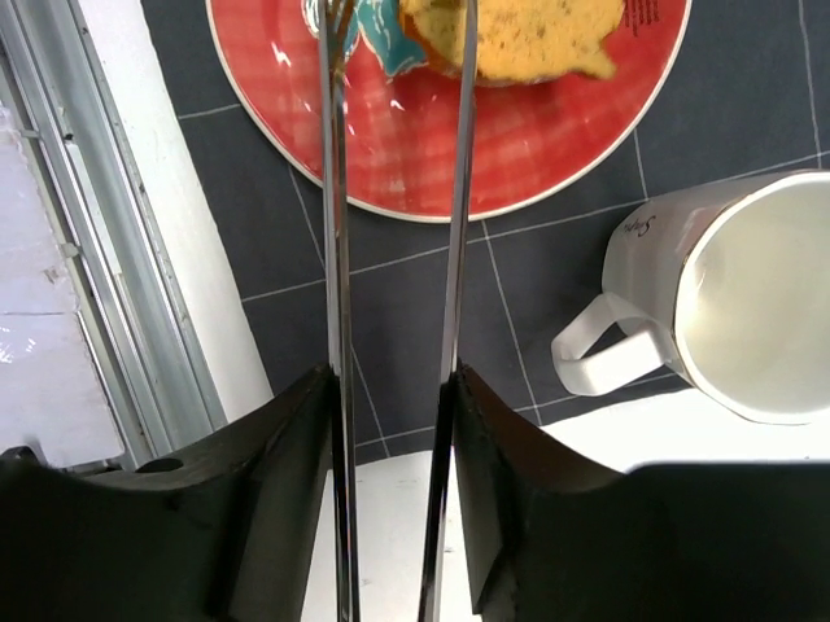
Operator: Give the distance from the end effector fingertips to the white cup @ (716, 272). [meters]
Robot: 0.183
